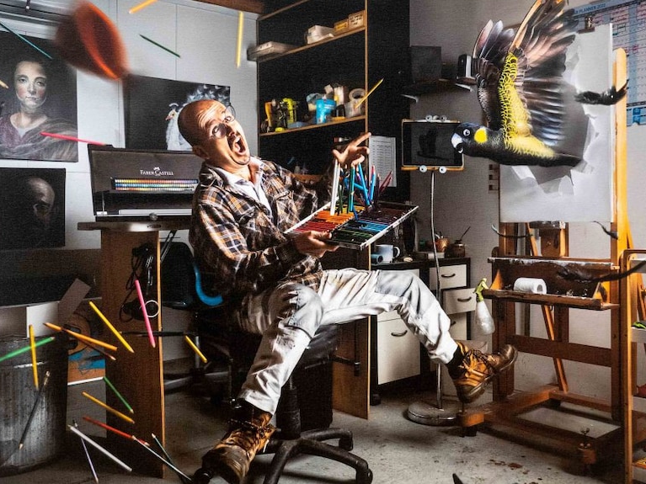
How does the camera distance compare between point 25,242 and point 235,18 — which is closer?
point 25,242

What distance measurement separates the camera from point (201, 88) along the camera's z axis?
136 inches

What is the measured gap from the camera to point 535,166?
2159 mm

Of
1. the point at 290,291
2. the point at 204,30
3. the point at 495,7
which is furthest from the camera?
the point at 204,30

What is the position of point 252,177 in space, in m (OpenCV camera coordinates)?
(-0.26, -0.23, 2.07)

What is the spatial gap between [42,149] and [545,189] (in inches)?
97.6

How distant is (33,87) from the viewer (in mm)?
2883

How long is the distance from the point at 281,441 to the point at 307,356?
1.12ft

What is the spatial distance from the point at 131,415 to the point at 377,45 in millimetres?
2083

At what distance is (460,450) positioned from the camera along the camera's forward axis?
2.11 m

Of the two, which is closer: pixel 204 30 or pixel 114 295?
pixel 114 295

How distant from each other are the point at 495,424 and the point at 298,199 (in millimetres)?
1214

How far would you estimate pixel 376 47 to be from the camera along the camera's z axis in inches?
115

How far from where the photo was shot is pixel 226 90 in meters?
3.62

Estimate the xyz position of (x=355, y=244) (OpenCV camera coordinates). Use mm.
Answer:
(85, 7, 1506)

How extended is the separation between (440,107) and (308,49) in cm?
89

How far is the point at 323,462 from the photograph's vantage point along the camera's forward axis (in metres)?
2.03

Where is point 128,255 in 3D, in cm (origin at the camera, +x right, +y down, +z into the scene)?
(-68, 5, 199)

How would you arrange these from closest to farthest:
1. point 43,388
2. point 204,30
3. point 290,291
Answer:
1. point 290,291
2. point 43,388
3. point 204,30

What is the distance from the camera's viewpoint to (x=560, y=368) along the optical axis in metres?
2.42

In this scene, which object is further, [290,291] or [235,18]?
[235,18]

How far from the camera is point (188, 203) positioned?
2.71 metres

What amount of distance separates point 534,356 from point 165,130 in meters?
2.37
